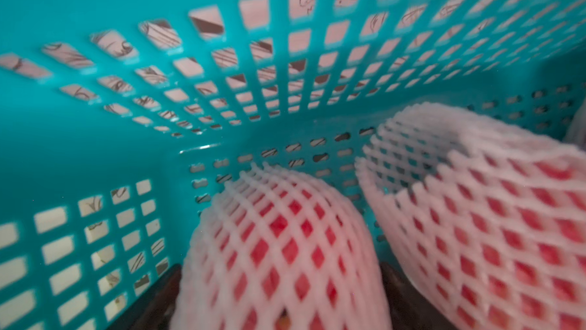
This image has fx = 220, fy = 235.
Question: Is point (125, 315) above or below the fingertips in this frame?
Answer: Below

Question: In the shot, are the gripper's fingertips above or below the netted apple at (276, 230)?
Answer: Below

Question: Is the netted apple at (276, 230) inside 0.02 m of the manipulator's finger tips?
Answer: No

